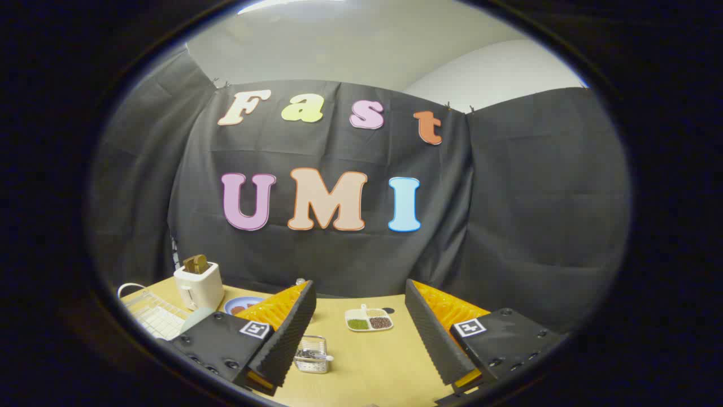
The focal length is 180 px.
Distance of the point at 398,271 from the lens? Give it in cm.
Approx. 84.3 cm
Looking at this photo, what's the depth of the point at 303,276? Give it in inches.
Approx. 30.6 in
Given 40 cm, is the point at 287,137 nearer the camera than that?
No
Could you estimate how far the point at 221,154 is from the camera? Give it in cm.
Approx. 70.0 cm
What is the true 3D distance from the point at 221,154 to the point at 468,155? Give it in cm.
Approx. 142.3 cm
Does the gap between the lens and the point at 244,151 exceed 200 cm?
No
